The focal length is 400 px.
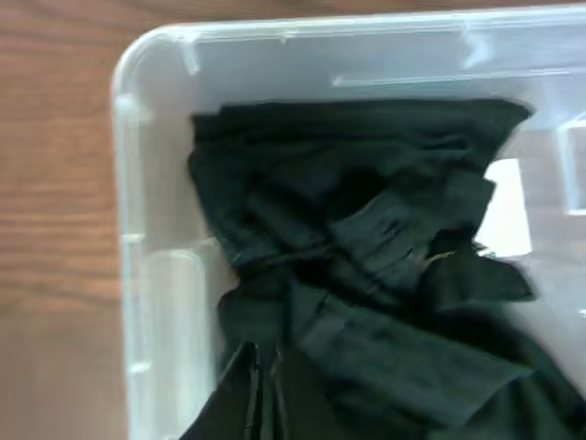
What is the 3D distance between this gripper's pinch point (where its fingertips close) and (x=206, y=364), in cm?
11.2

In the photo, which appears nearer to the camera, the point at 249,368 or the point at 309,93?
the point at 249,368

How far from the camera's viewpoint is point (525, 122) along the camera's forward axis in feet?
1.00

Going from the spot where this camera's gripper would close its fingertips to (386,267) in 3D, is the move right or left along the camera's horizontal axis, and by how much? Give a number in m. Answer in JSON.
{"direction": "right", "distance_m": 0.061}

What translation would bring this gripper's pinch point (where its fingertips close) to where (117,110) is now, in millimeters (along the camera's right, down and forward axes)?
(-62, -79, 61)

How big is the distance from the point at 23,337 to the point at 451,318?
28.0cm

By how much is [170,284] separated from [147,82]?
8.9cm

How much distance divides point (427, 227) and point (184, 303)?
5.74 inches

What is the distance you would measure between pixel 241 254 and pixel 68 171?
0.16 metres

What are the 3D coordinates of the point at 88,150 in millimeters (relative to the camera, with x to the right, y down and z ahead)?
(-151, -51, 280)

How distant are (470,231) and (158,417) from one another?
207 millimetres

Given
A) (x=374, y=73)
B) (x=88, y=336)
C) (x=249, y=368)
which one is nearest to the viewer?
(x=249, y=368)

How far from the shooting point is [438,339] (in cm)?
20.8

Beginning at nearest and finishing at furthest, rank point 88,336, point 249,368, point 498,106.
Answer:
1. point 249,368
2. point 498,106
3. point 88,336

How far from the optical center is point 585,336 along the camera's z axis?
0.997 feet

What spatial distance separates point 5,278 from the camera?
265 millimetres

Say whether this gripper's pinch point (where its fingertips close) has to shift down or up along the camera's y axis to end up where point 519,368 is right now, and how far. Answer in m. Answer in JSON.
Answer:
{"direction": "down", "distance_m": 0.041}

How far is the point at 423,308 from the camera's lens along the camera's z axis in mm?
227

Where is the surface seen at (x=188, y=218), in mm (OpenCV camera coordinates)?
(-59, -1, 220)

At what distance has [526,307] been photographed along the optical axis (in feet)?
0.99

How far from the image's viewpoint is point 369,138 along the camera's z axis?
0.756 feet

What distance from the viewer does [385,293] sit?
0.22 metres

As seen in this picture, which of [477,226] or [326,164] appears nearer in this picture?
[326,164]

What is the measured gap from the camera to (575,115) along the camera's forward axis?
0.30m

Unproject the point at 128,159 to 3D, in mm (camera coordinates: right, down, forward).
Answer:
(-67, -25, 156)

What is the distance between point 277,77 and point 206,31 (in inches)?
1.95

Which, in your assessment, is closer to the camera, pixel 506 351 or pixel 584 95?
pixel 506 351
